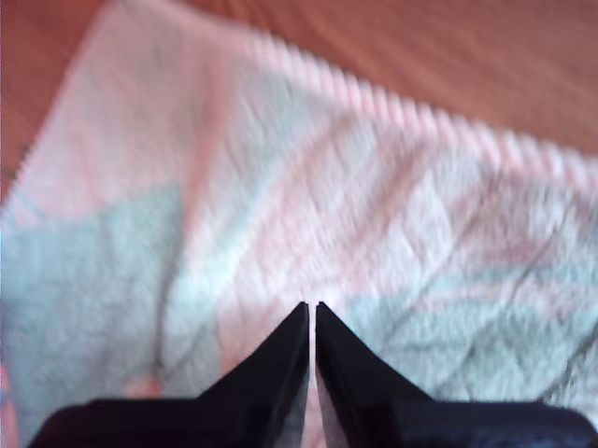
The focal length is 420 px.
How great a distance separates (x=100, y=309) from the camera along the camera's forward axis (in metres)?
0.20

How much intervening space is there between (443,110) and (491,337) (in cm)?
7.4

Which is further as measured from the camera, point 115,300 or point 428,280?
point 115,300

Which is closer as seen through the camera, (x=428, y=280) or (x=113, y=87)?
(x=428, y=280)

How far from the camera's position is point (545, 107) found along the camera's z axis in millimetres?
128

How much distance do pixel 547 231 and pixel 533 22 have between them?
6.6 centimetres

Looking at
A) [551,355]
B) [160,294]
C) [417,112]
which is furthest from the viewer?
[160,294]

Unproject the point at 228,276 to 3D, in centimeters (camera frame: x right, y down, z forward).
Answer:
(-3.1, 2.1, 17.3)

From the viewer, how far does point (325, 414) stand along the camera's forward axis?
0.11 meters

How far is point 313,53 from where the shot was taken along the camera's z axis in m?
0.17

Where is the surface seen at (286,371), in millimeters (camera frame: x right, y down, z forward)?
(-4, 30, 88)

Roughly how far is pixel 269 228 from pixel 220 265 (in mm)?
28

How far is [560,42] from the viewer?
12.9 cm

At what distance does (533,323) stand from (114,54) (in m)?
0.23

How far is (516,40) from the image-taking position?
0.441 ft

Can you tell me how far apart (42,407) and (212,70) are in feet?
0.62

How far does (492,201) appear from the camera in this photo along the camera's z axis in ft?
0.43

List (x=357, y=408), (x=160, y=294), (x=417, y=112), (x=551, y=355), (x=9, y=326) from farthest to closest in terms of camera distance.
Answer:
(x=9, y=326) > (x=160, y=294) > (x=417, y=112) > (x=551, y=355) > (x=357, y=408)

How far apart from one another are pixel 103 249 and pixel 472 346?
17.1cm

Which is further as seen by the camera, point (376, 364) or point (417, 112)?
point (417, 112)

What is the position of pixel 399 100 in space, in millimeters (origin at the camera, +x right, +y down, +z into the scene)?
(33, -45, 150)

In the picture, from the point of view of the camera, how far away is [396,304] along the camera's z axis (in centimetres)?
14.1

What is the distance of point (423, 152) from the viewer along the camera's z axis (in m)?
0.14
